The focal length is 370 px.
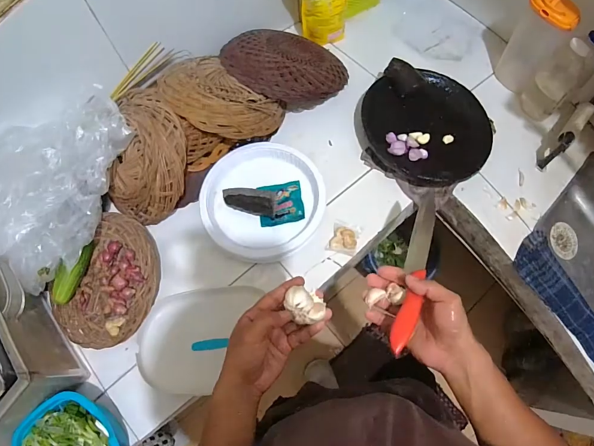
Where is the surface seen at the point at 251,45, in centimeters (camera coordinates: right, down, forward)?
(-8.3, -32.6, 61.6)

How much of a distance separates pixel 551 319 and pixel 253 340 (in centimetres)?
57.3

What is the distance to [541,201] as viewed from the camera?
24.36 inches

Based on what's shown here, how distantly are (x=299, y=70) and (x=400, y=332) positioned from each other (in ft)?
1.518

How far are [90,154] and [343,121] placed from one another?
455mm

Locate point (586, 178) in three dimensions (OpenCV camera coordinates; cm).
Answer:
(71.6, -12.9, 70.5)

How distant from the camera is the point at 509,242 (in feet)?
1.944

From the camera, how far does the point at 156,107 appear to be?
539 mm

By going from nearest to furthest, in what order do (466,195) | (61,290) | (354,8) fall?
(61,290)
(466,195)
(354,8)

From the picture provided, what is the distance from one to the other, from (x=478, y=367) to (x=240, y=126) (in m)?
0.492

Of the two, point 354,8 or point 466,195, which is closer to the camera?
point 466,195

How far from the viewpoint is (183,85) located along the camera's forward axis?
56.6cm

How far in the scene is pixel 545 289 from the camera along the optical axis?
1.845ft

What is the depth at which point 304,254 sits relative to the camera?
60.7 centimetres

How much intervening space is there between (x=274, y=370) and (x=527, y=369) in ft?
3.368

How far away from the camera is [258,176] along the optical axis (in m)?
0.636

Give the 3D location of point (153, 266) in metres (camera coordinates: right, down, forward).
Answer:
(-0.240, 0.069, 0.581)

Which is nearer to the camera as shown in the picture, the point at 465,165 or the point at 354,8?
the point at 465,165

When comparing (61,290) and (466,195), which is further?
(466,195)

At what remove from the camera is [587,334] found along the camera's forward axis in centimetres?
52.4

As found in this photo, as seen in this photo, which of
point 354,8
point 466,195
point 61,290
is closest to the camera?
point 61,290

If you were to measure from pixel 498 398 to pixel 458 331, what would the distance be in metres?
0.094

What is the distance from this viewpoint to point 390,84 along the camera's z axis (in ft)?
2.085
